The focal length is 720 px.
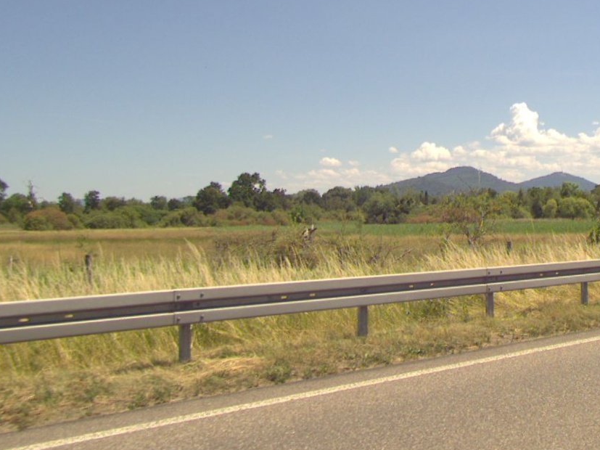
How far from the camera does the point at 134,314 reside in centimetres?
639

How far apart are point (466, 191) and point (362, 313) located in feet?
54.4

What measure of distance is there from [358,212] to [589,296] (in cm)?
1740

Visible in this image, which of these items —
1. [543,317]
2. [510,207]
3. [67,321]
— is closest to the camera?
[67,321]

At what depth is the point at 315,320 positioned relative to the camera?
9464 mm

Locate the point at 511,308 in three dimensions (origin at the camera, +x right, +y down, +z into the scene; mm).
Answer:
(2890, 1102, 9519)

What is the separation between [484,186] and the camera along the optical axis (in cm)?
2502

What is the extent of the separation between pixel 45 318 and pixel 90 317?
0.33m

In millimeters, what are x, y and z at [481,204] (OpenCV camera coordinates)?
(6249, -679, 24090)

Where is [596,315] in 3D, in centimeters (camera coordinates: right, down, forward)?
(385, 114, 896)

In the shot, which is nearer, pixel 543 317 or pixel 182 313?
pixel 182 313

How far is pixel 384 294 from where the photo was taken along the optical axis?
7733 mm

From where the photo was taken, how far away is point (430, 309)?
10.4 metres

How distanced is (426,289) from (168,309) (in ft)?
9.80

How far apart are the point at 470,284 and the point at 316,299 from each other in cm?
219

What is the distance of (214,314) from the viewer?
6.72 metres

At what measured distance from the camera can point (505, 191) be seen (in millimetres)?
25239

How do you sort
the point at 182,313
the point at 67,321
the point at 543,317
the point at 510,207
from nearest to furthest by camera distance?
the point at 67,321 < the point at 182,313 < the point at 543,317 < the point at 510,207

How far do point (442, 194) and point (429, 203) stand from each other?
582 mm

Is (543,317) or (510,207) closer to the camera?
(543,317)

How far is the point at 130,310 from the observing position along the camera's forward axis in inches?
252

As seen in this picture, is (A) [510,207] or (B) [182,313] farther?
(A) [510,207]

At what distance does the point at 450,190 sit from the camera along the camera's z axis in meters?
24.9
